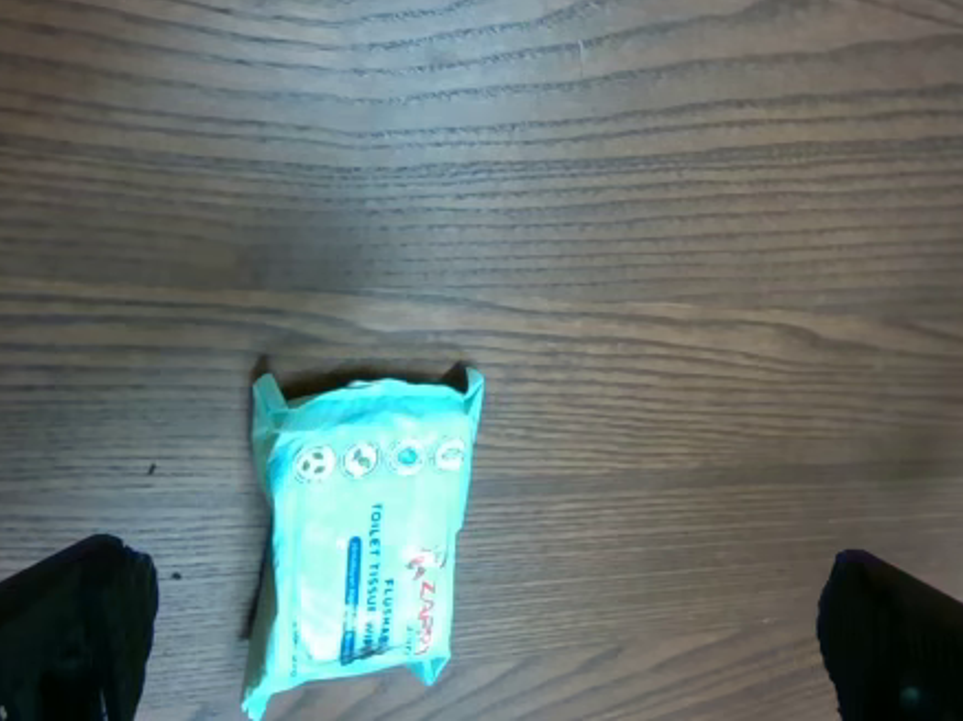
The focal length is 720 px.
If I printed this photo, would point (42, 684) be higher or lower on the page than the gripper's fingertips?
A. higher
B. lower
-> B
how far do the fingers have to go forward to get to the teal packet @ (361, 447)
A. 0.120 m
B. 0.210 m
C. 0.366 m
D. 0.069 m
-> A
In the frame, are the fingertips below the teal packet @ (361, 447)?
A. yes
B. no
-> A
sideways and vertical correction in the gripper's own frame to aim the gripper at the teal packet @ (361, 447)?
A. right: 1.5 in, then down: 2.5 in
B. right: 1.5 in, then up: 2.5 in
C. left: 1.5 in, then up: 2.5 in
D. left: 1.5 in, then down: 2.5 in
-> D
